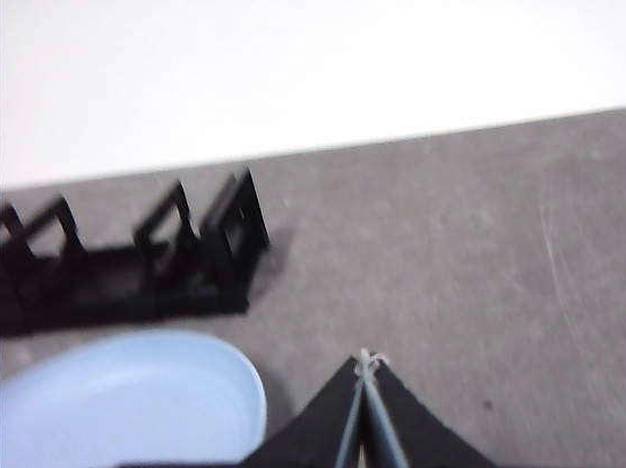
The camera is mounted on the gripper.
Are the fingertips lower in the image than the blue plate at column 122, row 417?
No
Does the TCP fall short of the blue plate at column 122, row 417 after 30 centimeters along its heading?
No
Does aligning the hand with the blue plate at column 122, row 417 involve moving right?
No
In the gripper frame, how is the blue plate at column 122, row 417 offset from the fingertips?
15.6 centimeters to the left, then 13.4 centimeters down, then 15.6 centimeters forward
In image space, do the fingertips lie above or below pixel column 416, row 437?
Above
